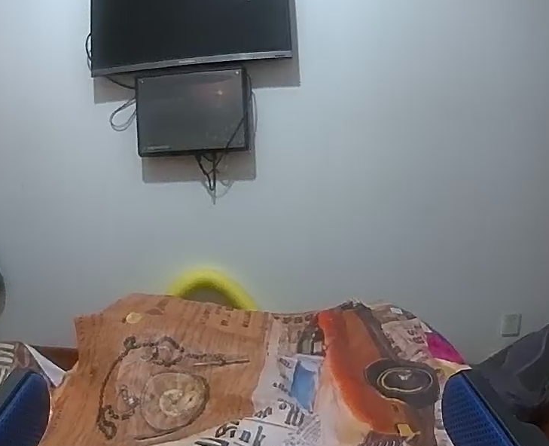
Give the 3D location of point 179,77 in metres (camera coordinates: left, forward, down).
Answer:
(0.323, 1.535, -0.507)

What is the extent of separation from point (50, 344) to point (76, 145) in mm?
853

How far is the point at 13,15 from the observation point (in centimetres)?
157.7

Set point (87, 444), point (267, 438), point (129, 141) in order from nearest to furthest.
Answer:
point (267, 438), point (87, 444), point (129, 141)

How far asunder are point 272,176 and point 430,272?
692 mm

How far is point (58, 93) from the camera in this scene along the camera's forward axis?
63.89 inches

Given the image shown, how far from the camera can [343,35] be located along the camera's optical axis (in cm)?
156.7

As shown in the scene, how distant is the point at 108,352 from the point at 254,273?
90.7cm

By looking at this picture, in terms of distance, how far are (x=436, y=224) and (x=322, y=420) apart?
1157mm

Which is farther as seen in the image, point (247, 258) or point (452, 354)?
point (247, 258)

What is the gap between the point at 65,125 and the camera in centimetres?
164.2

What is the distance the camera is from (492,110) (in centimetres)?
158.3

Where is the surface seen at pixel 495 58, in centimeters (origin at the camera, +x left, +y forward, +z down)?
(-85.0, 155.4, -62.9)

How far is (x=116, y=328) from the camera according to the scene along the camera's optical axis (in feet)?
2.882

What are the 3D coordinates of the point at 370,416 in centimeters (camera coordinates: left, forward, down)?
(-17.1, 74.5, 33.3)

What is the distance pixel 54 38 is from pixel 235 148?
87.2 centimetres

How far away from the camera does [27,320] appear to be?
1.758 m

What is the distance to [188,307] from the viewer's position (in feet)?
3.440

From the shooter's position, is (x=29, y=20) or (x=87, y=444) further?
(x=29, y=20)

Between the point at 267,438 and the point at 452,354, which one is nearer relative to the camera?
the point at 267,438

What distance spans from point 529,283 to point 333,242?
84.7 centimetres

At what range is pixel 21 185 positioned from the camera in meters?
1.675

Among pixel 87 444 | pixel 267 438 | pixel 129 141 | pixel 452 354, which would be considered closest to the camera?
pixel 267 438
